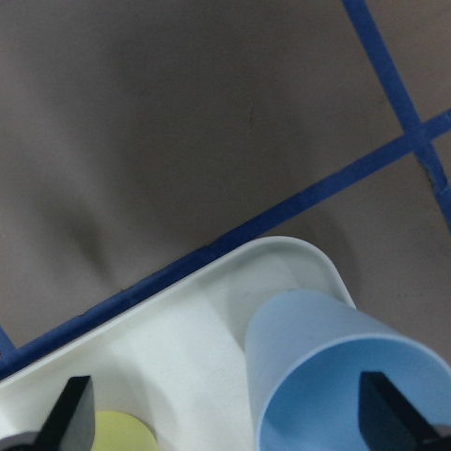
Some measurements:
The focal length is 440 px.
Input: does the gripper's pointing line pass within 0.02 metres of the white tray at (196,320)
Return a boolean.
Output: True
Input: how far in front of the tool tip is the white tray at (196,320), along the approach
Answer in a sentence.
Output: In the pointing direction, the distance still to close between the jaws and the white tray at (196,320) is 7.2 centimetres.
